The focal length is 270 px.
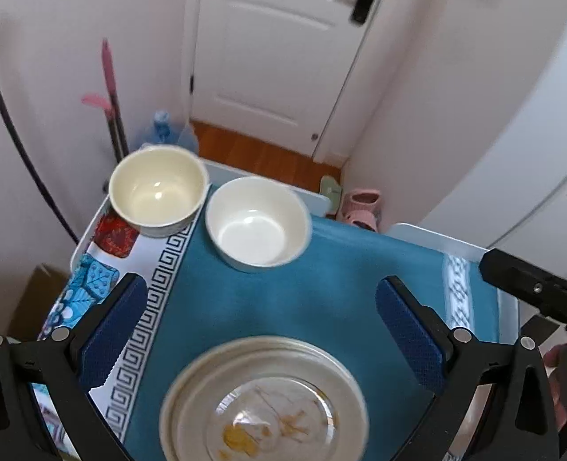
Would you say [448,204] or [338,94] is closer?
[448,204]

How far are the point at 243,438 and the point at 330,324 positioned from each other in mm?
184

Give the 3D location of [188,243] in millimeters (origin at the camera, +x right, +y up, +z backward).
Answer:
(-122, -18, -337)

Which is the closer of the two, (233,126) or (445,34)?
(445,34)

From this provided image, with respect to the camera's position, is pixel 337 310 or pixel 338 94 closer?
pixel 337 310

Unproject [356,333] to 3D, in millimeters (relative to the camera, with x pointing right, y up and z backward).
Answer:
(102, -143, -351)

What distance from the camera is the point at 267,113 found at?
4.203 ft

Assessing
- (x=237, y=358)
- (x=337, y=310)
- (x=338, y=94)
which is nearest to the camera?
(x=237, y=358)

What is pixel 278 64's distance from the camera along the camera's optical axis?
3.376 feet

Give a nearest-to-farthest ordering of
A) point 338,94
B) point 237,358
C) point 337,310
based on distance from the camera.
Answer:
point 237,358 → point 337,310 → point 338,94

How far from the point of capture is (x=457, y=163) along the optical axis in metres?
0.485

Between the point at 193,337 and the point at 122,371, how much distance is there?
0.098 metres

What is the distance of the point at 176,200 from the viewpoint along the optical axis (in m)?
0.318

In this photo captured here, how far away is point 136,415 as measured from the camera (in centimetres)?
21.8

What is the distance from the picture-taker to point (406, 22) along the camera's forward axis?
0.733m

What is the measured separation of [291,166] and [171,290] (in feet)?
4.353

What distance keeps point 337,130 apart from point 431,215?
86.3 centimetres

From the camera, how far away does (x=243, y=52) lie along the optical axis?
39.11 inches

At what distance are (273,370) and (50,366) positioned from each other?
0.250m

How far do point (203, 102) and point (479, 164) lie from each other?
51.01 inches

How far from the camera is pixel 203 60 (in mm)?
1050

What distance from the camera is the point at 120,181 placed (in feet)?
0.926

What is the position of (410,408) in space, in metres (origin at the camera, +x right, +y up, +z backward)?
(0.192, -0.266, -0.308)
